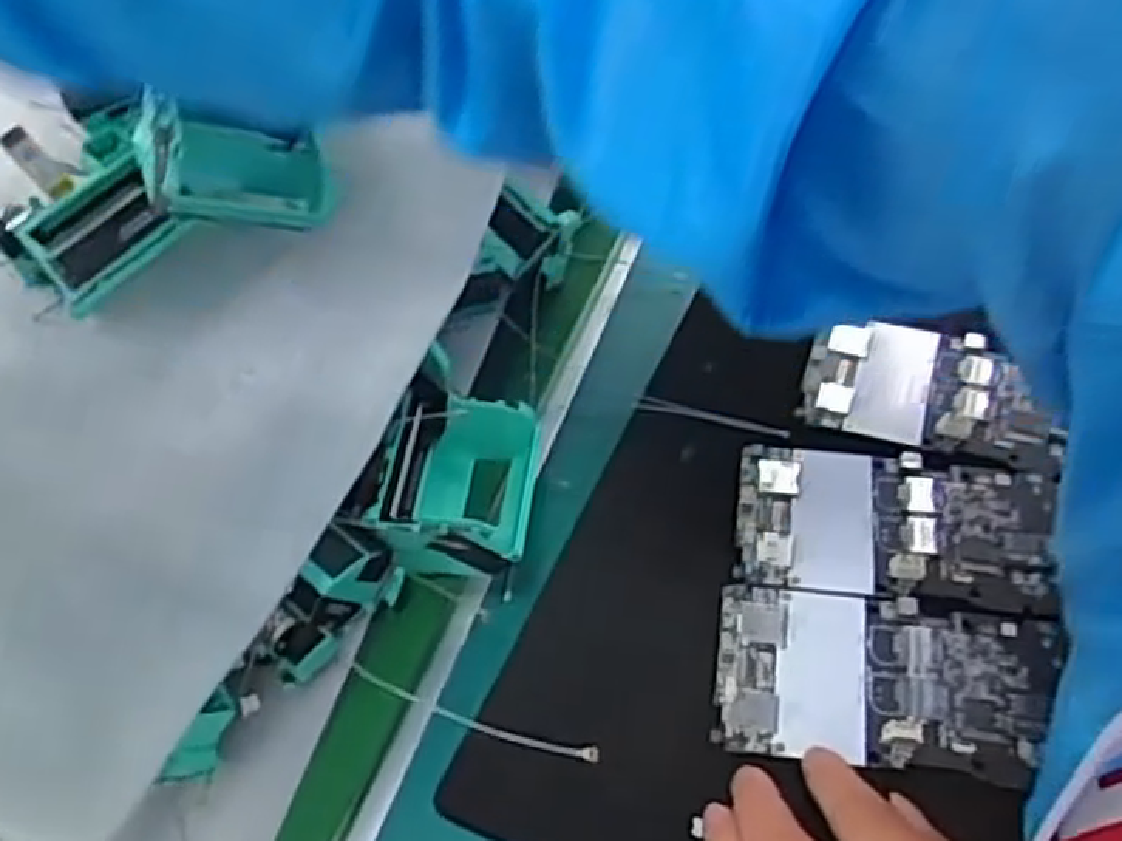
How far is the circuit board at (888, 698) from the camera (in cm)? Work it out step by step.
Opposite edges: (716, 663), (1051, 705)
Physical size: about 12.5 cm
Size in the image = sqrt((1051 - 716)^2 + (705 - 663)^2) = 338 px
Focal length: about 1140 px
Depth = focal length * physical size / size in the image = 1140 * 12.5 / 338 = 42.2 cm
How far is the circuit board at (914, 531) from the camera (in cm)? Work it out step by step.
Opposite edges: (735, 508), (1049, 543)
Physical size: about 12.8 cm
Size in the image = sqrt((1049 - 735)^2 + (543 - 508)^2) = 316 px
Depth = focal length * physical size / size in the image = 1140 * 12.8 / 316 = 46.2 cm
